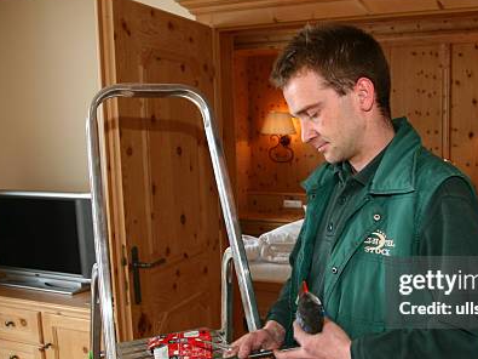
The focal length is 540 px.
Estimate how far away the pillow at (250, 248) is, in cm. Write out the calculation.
Edges: (248, 235), (255, 261)
Actual size: about 21.5 cm
Size in pixels = sqrt((255 - 248)^2 + (261 - 235)^2) = 27 px
Depth = focal length * actual size / size in pixels = 540 * 21.5 / 27 = 430.0 cm
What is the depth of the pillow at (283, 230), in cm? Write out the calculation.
Edges: (258, 239), (302, 225)
Actual size: about 37.2 cm
Size in pixels = sqrt((302 - 258)^2 + (239 - 225)^2) = 46 px
Depth = focal length * actual size / size in pixels = 540 * 37.2 / 46 = 436.7 cm
